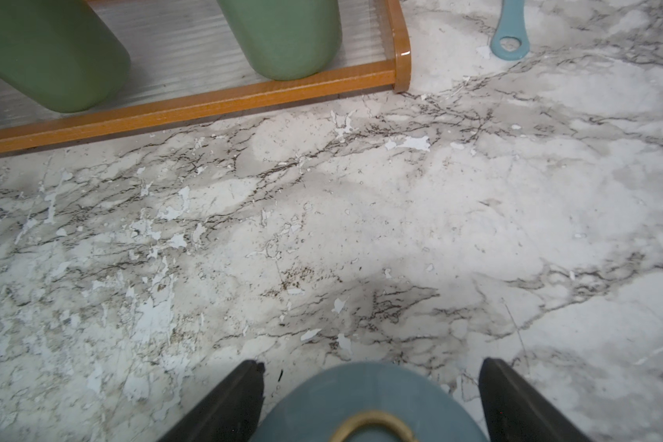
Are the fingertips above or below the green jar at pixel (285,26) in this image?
below

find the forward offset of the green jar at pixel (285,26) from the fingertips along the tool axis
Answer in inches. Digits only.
5.3

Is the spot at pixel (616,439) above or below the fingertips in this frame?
below

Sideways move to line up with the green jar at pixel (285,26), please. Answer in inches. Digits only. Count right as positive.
-2.2

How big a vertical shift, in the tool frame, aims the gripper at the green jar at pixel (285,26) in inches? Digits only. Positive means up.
4.7

